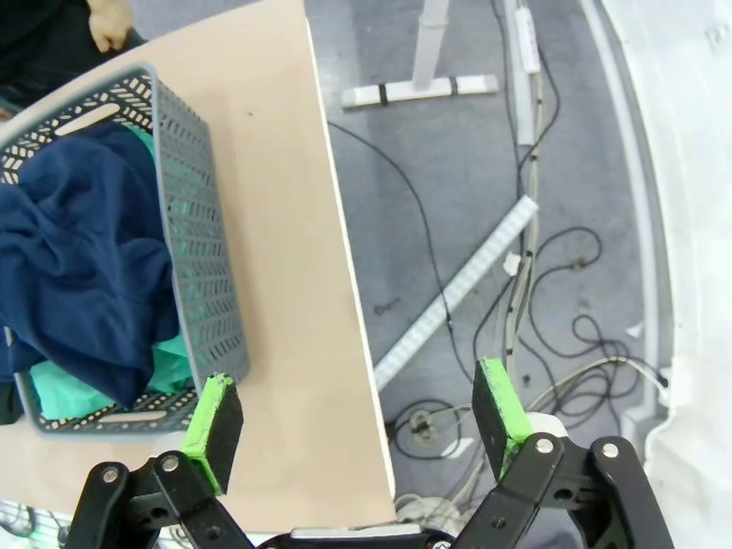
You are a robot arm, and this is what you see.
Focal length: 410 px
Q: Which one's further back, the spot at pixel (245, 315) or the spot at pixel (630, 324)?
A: The spot at pixel (630, 324)
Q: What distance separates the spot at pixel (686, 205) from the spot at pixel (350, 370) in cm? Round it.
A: Approx. 119cm
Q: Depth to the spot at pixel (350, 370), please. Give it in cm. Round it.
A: Approx. 39cm
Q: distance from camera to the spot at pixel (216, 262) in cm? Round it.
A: Approx. 36cm
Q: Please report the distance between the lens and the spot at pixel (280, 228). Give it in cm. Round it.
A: Approx. 39cm
